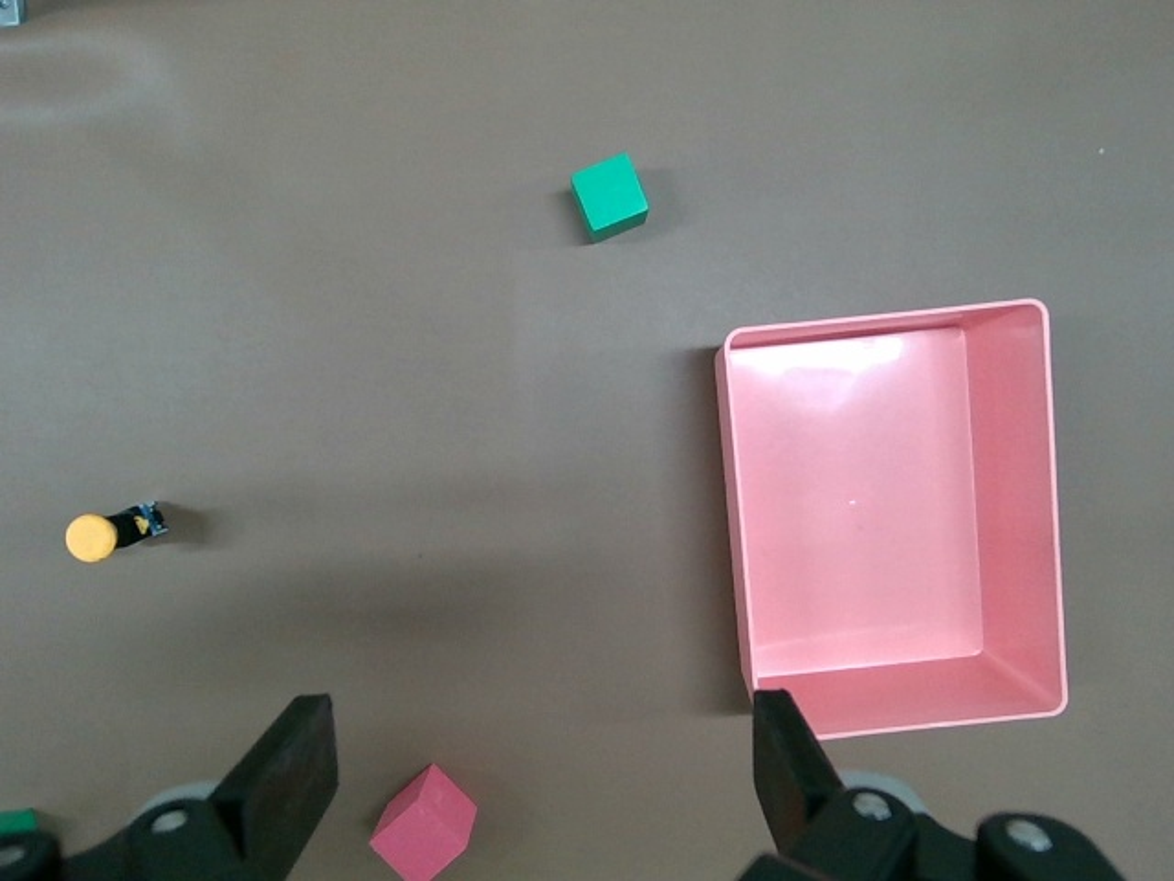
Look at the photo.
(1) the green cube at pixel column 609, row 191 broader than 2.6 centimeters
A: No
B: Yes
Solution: B
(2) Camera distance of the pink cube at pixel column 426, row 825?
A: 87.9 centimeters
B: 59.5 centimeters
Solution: B
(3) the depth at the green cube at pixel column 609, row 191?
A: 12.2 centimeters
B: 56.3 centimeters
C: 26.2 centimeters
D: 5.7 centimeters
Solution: B
